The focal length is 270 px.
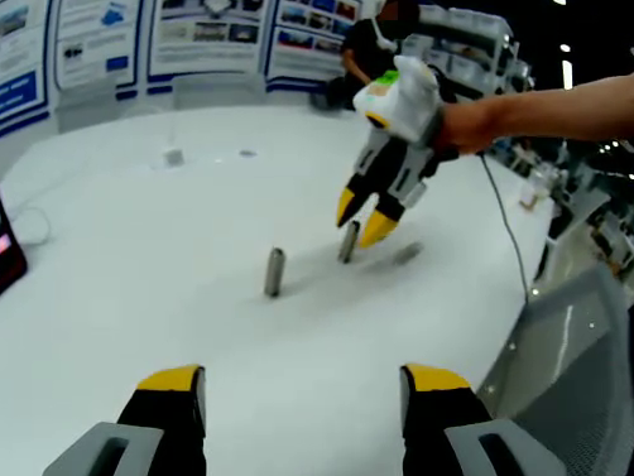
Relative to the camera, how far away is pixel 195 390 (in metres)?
0.075

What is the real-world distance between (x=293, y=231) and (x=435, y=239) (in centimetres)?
24.4

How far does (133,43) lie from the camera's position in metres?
1.197

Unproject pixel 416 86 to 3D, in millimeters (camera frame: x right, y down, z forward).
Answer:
(86, -128, 191)

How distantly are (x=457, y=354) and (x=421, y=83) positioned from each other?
0.271m

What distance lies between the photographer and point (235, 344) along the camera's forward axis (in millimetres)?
217

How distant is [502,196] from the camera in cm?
78.7

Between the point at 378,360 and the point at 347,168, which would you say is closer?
the point at 378,360

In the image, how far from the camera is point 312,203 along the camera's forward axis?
1.444 feet

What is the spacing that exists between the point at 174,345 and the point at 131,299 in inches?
2.94

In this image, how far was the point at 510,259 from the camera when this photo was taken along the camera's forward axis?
17.37 inches

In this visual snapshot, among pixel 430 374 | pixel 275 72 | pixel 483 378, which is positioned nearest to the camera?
pixel 430 374

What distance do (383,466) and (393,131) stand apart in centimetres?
29.6

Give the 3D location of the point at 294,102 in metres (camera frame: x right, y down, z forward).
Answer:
(-0.200, -1.335, 2.408)

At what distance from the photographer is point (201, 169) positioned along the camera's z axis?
1.545 feet

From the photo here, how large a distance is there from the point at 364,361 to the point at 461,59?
276.4cm

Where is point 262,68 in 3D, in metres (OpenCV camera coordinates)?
(-0.455, -1.490, 1.982)

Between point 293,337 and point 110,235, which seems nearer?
point 293,337

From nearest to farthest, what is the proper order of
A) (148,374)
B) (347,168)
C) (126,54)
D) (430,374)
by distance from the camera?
(430,374)
(148,374)
(347,168)
(126,54)

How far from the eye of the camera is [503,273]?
39.3 cm

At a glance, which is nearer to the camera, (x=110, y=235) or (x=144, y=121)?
(x=110, y=235)

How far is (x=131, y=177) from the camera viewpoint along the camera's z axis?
1.346ft

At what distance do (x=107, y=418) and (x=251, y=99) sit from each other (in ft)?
4.028
